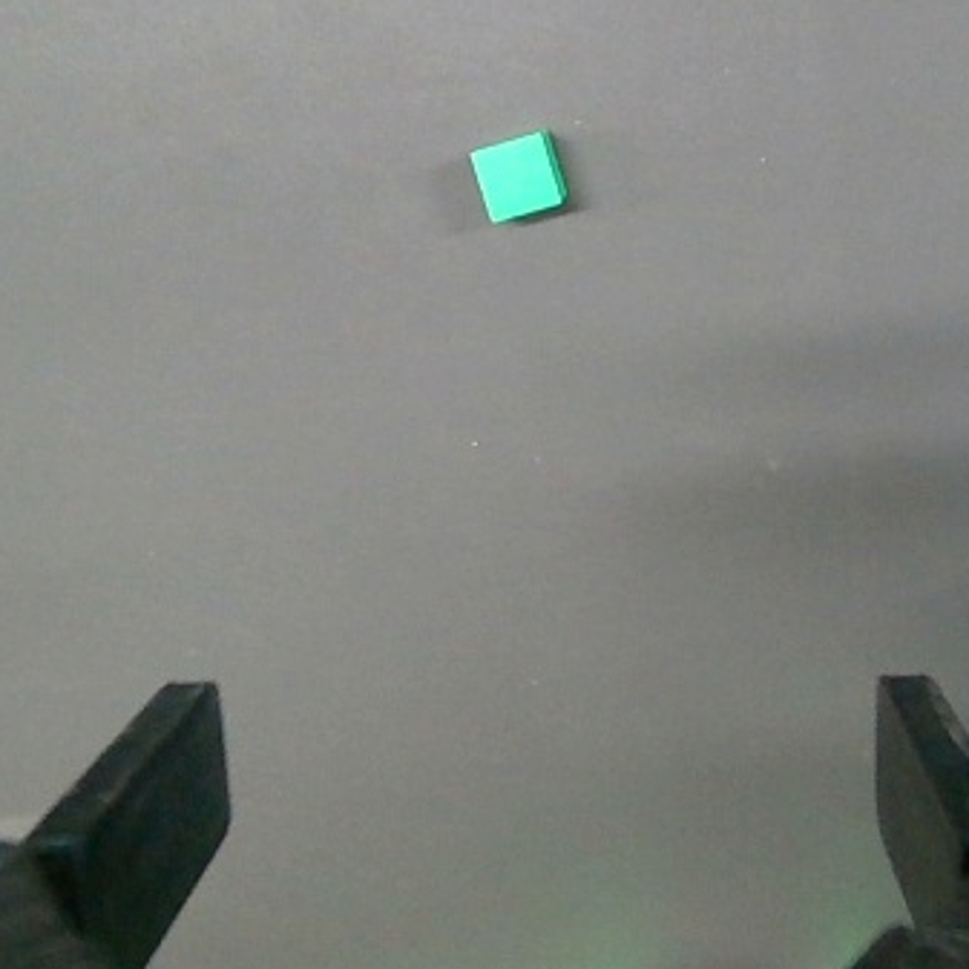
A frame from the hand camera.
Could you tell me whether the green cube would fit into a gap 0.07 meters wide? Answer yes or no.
yes

